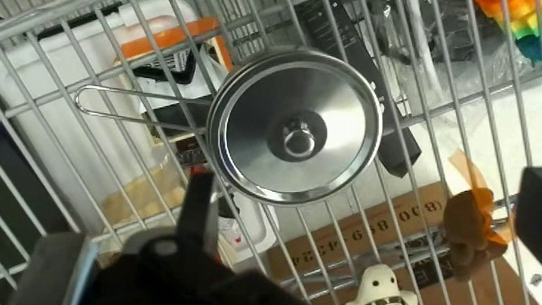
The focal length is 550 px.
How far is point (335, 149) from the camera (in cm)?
31.6
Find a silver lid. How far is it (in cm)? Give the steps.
Location: (295, 111)
Opposite edges: (209, 144), (379, 110)
Apparent span = √((379 - 209)² + (144 - 110)²) = 173 px
Actual span ≈ 9.6 cm
Depth = focal length × actual span / apparent span = 550 × 9.6 / 173 = 30.5 cm
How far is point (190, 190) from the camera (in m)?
0.145
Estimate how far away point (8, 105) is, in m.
0.747
